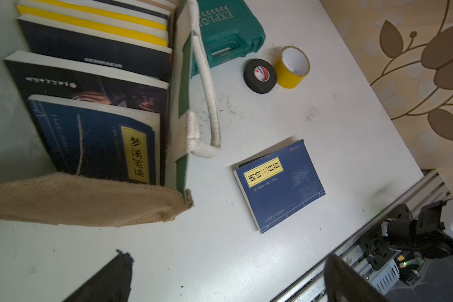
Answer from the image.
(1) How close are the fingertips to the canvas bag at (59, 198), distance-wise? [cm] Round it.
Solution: ~14 cm
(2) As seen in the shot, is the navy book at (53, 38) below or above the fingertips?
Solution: above
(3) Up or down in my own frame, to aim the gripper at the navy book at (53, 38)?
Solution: up
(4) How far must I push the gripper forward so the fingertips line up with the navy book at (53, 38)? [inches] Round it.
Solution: ~7 in
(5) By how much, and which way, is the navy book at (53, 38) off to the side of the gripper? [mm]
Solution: left by 181 mm
